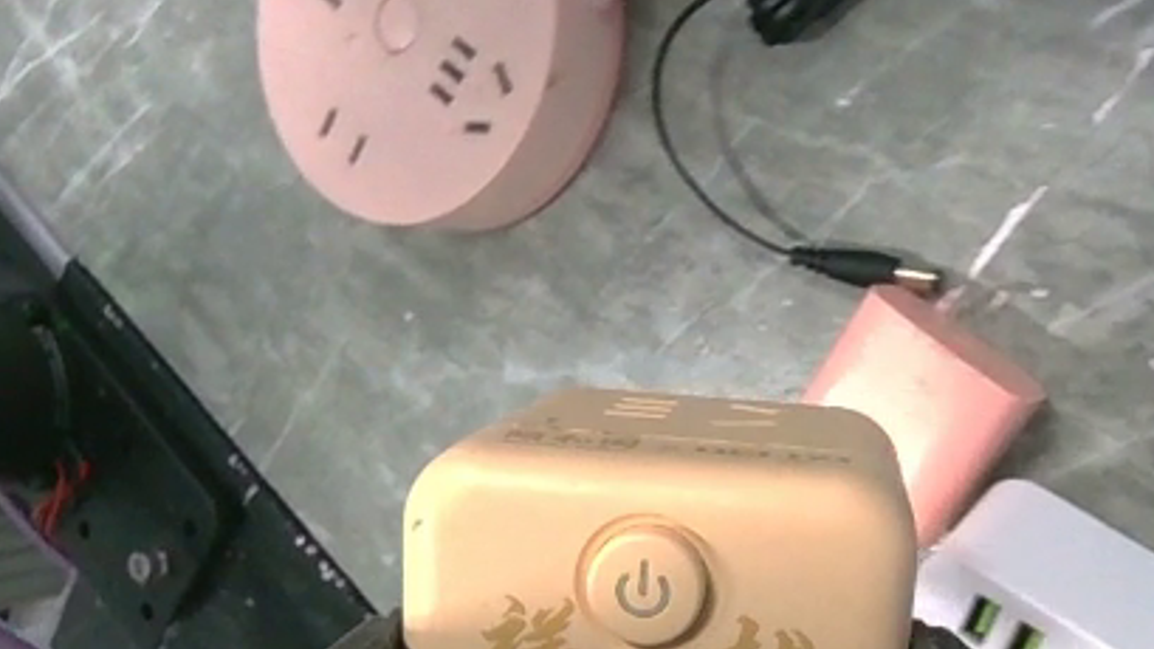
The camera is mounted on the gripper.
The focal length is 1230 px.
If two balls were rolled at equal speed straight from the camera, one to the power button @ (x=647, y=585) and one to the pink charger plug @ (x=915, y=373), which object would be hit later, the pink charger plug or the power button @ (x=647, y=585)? the pink charger plug
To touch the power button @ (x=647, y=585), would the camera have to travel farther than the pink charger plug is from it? no
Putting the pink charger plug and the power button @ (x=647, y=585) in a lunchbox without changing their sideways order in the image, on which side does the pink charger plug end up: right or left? right
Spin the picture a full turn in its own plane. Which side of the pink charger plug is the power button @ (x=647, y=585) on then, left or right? left
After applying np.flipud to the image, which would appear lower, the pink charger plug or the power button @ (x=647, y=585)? the pink charger plug
